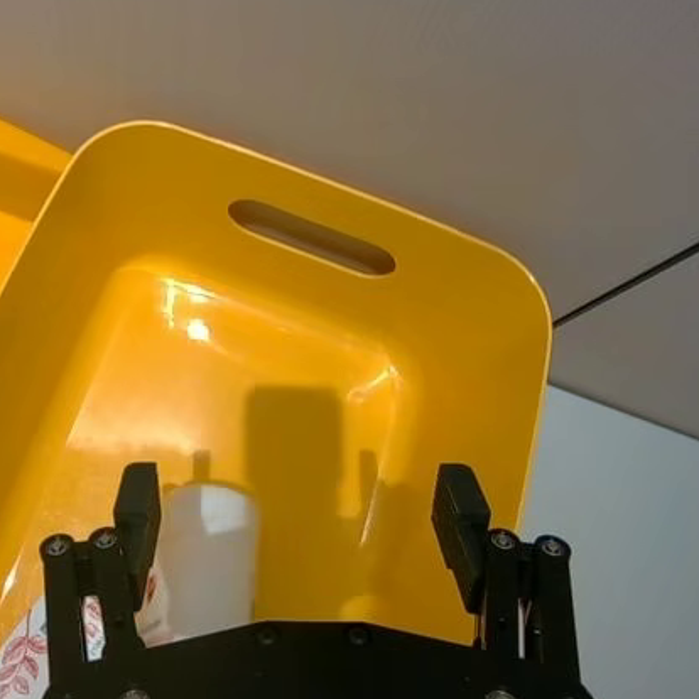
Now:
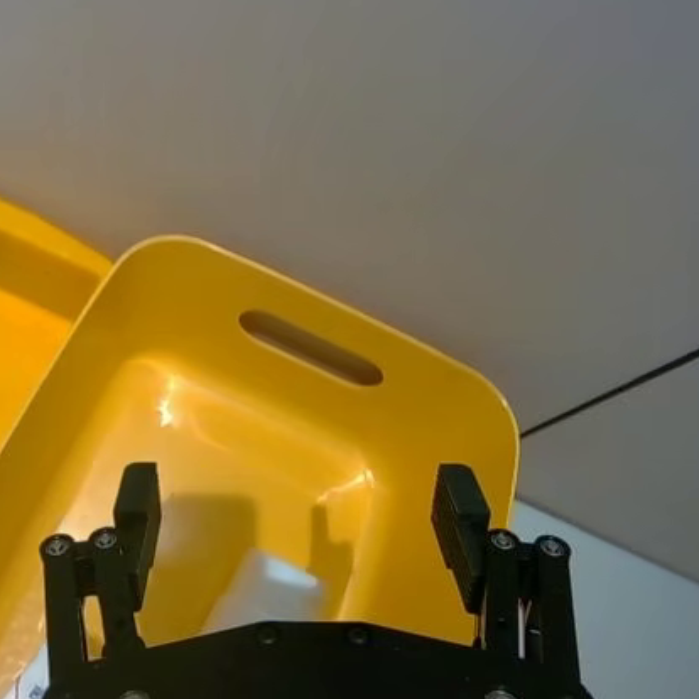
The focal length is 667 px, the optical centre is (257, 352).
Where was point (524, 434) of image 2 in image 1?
[558, 321]
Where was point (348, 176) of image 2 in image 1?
[318, 21]
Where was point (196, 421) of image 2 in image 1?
[201, 327]
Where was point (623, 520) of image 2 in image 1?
[682, 404]
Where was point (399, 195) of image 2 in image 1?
[381, 38]
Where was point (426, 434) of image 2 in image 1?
[450, 325]
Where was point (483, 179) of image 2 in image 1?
[481, 3]
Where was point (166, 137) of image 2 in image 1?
[103, 0]
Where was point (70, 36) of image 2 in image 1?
out of view
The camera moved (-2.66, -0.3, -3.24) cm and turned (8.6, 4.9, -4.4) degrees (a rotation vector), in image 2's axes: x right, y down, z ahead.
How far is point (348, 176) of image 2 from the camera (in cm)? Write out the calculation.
Match in image 1: (318, 21)
Lens distortion: small
With the camera's turn undone = (318, 21) rotated by (-8.6, -4.9, 4.4) degrees = (279, 142)
Parallax in x = 279 - 348 = -69 px
Pixels from centre = 279 - 257 = 22 px
Depth = (focal length · move right - pixels from centre · move ahead) / parallax = (667 · (-2.66) - 22 · (-3.24)) / (-69) = (-1774.22 - (-71.28)) / (-69) = -1702.94 / (-69) = 24.7 cm
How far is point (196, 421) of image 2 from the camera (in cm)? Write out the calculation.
Match in image 1: (201, 327)
Lens distortion: small
With the camera's turn undone = (201, 327) rotated by (-8.6, -4.9, 4.4) degrees = (141, 421)
Parallax in x = 141 - 196 = -55 px
Pixels from centre = 141 - 257 = -116 px
Depth = (focal length · move right - pixels from centre · move ahead) / parallax = (667 · (-2.66) - (-116) · (-3.24)) / (-55) = (-1774.22 - 375.84) / (-55) = -2150.06 / (-55) = 39.1 cm
